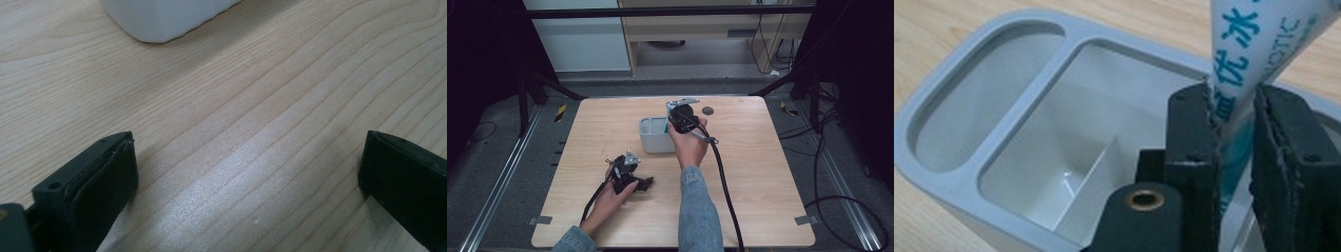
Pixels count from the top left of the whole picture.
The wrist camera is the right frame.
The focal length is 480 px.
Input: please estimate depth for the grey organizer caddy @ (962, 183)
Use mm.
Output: 149 millimetres
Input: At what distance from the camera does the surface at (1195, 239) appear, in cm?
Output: 7.8 centimetres
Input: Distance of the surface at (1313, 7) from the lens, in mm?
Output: 71 millimetres
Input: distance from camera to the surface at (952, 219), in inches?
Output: 10.7 inches
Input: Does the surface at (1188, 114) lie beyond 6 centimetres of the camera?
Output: Yes
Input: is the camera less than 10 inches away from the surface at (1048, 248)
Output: Yes
